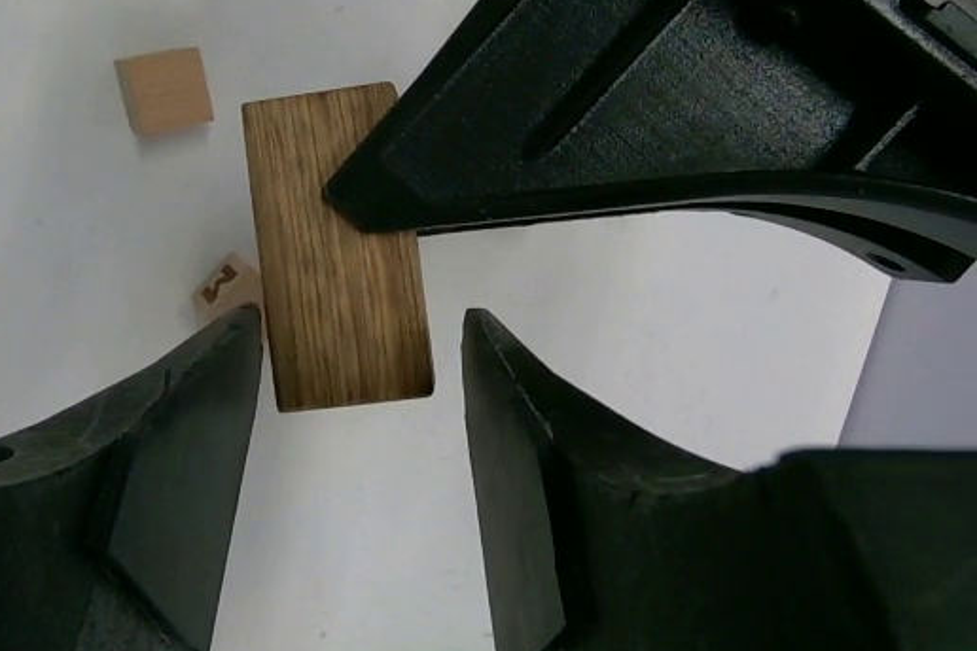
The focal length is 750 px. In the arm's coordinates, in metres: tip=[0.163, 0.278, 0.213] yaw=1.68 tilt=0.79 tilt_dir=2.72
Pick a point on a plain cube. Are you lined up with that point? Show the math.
Plain cube: pixel (163, 89)
Spot straight below the gripper: (359, 321)
Gap right in the image ≈ -0.005 m
Gap up in the image ≈ 0.042 m
Image right, in the arm's axes = (cos(yaw), sin(yaw)) = (cos(1.68), sin(1.68)) = (-0.109, 0.994)
Image up, in the arm's axes = (-sin(yaw), cos(yaw)) = (-0.994, -0.109)
Move = gap right × image right + gap up × image up = -0.005 × (-0.109, 0.994) + 0.042 × (-0.994, -0.109) = (-0.041, -0.010) m
Goal = tip + move = (0.163, 0.278) + (-0.041, -0.010) = (0.122, 0.268) m
Length of the move = √((-0.041)² + (-0.010)²) = 0.042 m
Lined up (within 0.02 m)? 0.042 ≥ 0.02, so no
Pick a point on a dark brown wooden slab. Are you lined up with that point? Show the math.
Dark brown wooden slab: pixel (334, 250)
Spot straight below the gripper: (359, 321)
Gap right in the image ≈ -0.007 m
Gap up in the image ≈ 0.016 m
Image right, in the arm's axes = (cos(yaw), sin(yaw)) = (cos(1.68), sin(1.68)) = (-0.109, 0.994)
Image up, in the arm's axes = (-sin(yaw), cos(yaw)) = (-0.994, -0.109)
Move = gap right × image right + gap up × image up = -0.007 × (-0.109, 0.994) + 0.016 × (-0.994, -0.109) = (-0.015, -0.009) m
Goal = tip + move = (0.163, 0.278) + (-0.015, -0.009) = (0.148, 0.269) m
Length of the move = √((-0.015)² + (-0.009)²) = 0.017 m
Lined up (within 0.02 m)? 0.017 < 0.02, so yes
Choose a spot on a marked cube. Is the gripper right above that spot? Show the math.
Marked cube: pixel (224, 282)
Spot straight below the gripper: (359, 321)
Gap right in the image ≈ 0.019 m (as if seen from straight overhead; perspective puts the point's pixel left of the landing spot)
Gap up in the image ≈ -0.045 m (as if seen from straight overhead; perspective puts the point's pixel above the landing spot)
Image right, in the arm's axes = (cos(yaw), sin(yaw)) = (cos(1.68), sin(1.68)) = (-0.109, 0.994)
Image up, in the arm's axes = (-sin(yaw), cos(yaw)) = (-0.994, -0.109)
Move = gap right × image right + gap up × image up = 0.019 × (-0.109, 0.994) + (-0.045) × (-0.994, -0.109) = (0.043, 0.024) m
Goal = tip + move = (0.163, 0.278) + (0.043, 0.024) = (0.206, 0.302) m
Length of the move = √(0.043² + 0.024²) = 0.049 m
Lined up (within 0.02 m)? 0.049 ≥ 0.02, so no
